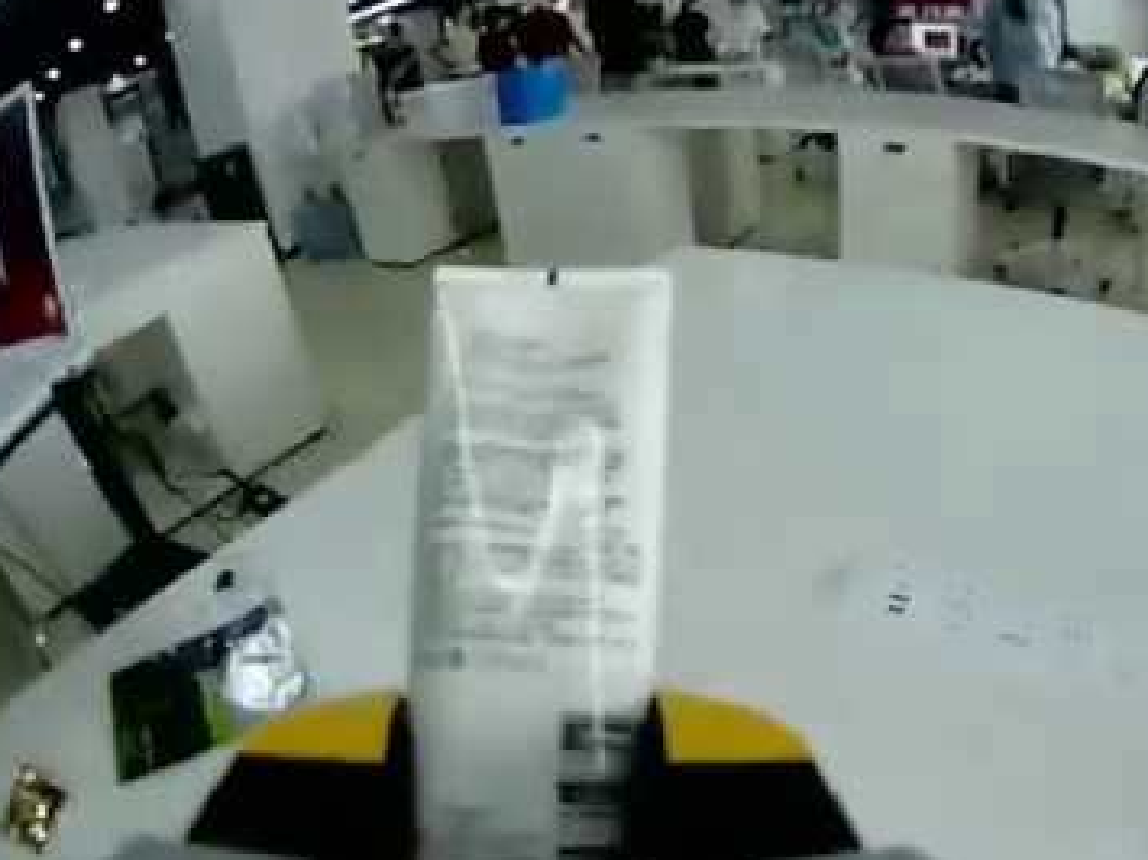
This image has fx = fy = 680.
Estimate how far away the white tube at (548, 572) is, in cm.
11.1
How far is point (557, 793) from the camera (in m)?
0.094
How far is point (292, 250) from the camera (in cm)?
449.2
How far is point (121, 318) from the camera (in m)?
1.629
